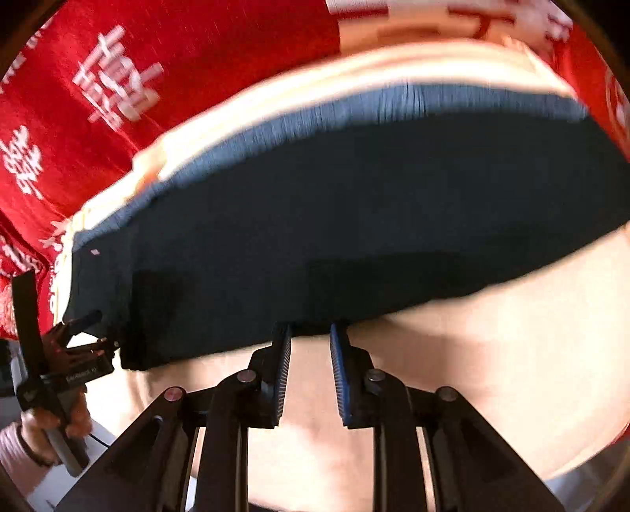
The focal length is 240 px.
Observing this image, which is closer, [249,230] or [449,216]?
[449,216]

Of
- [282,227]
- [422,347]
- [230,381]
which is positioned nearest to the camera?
[230,381]

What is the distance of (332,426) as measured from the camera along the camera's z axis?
15.0 centimetres

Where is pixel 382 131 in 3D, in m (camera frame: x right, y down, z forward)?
(0.057, -0.106, 0.165)

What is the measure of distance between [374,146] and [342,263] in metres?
0.094

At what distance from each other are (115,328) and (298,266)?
0.221 meters

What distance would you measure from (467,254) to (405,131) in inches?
4.12

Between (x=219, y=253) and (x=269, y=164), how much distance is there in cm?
8.6

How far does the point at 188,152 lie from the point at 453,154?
30.5 cm

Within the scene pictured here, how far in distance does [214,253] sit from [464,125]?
0.782 ft

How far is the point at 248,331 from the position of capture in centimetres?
17.9

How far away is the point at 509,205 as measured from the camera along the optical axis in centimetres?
13.0

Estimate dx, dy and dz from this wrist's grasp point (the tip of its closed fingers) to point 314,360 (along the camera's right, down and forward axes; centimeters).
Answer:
(0.1, 2.9, 3.4)

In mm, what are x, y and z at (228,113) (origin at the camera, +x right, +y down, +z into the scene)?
(-102, -190, 246)

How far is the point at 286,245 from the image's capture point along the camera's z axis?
176 mm

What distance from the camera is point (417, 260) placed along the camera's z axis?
150 mm

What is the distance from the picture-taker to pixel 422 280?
5.81 inches

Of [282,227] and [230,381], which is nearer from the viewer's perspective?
[230,381]

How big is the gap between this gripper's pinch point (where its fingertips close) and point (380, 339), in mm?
53

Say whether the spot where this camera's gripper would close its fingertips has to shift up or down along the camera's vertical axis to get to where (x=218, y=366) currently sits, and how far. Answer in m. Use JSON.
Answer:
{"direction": "down", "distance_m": 0.051}

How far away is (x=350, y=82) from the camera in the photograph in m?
0.194

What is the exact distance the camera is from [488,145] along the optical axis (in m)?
0.137

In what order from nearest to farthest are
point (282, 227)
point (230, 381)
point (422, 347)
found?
point (230, 381), point (422, 347), point (282, 227)

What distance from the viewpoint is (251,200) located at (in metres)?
0.192

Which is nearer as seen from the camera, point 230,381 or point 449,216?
point 230,381

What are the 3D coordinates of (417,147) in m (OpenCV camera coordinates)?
(0.080, -0.090, 0.156)

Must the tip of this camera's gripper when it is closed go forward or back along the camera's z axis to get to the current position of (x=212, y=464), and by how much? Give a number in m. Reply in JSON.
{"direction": "back", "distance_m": 0.089}
